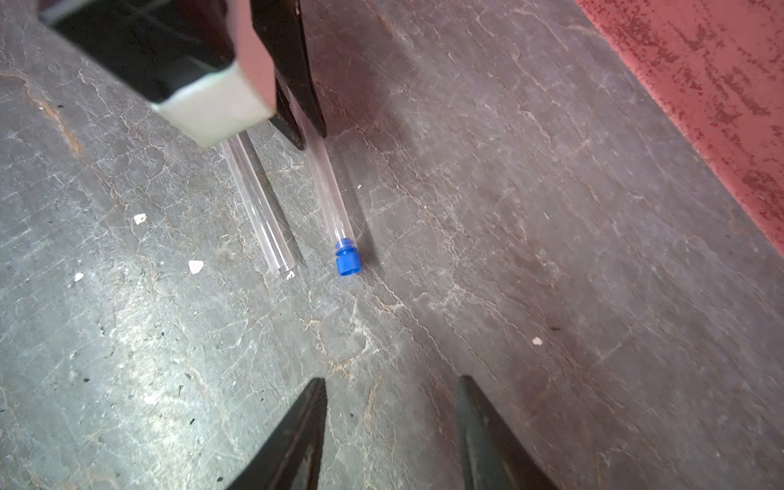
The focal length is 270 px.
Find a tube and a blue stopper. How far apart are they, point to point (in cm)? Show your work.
Tube: pixel (235, 147), depth ≈ 20.3 cm
Blue stopper: pixel (349, 264), depth ≈ 17.6 cm
Offset in the image plane ≈ 11.9 cm
Depth offset = 20.3 - 17.6 = 2.7 cm
Total distance = √(offset in the image plane² + depth offset²) = √(11.9² + 2.7²) = 12.2 cm
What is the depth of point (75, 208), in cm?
17.6
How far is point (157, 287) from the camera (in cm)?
17.1
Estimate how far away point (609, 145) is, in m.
0.274
